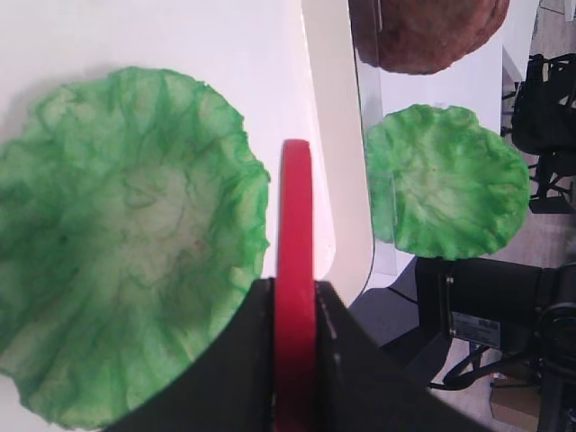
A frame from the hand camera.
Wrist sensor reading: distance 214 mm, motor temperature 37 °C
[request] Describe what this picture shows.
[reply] A close view from a robot's gripper shows ruffled green lettuce-like pieces and a round reddish-brown item on and around a pale surface, with black equipment and cables at the right.
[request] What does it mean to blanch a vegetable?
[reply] Boil it briefly, then cool it in ice water.
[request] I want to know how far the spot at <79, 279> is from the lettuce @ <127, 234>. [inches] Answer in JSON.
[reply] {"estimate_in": 0.8}
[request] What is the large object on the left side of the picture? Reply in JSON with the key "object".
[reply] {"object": "ruffled green lettuce-like piece"}
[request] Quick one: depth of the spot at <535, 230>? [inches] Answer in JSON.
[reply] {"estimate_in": 159.2}
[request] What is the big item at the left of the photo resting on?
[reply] It is resting on a white surface.
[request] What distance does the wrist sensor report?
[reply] The wrist sensor reports a distance of 214 mm.
